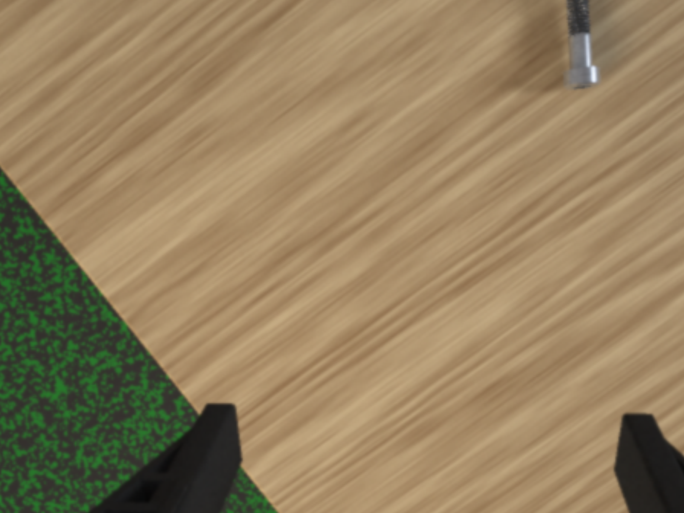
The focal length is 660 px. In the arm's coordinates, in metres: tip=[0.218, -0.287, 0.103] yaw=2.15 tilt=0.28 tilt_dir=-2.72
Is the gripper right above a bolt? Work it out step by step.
Bolt: pixel (579, 40)
Spot straight below the gripper: (418, 338)
Gap right in the picture ≈ 0.052 m
Gap up in the picture ≈ 0.106 m
Picture right, in the arm's axes = (cos(yaw), sin(yaw)) = (cos(2.15), sin(2.15)) = (-0.547, 0.837)
Picture up, in the arm's axes = (-sin(yaw), cos(yaw)) = (-0.837, -0.547)
Move = gap right × picture right + gap up × picture up = 0.052 × (-0.547, 0.837) + 0.106 × (-0.837, -0.547) = (-0.117, -0.014) m
New position = tip + move = (0.218, -0.287) + (-0.117, -0.014) = (0.101, -0.301) m
Distance to move = √((-0.117)² + (-0.014)²) = 0.118 m
Lined up (within 0.02 m)? 0.118 ≥ 0.02, so no
